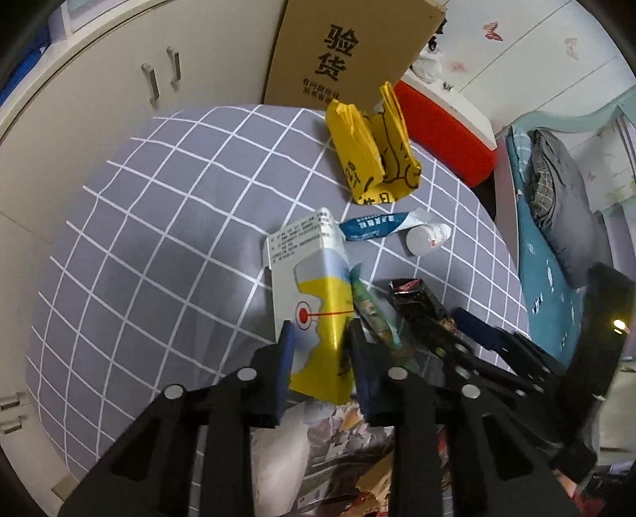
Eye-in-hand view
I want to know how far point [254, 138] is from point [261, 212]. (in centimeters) approx 7.1cm
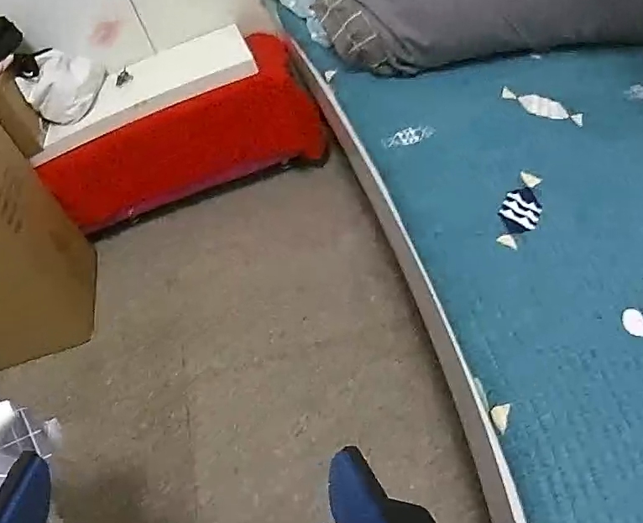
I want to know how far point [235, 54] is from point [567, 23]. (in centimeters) approx 86.8cm
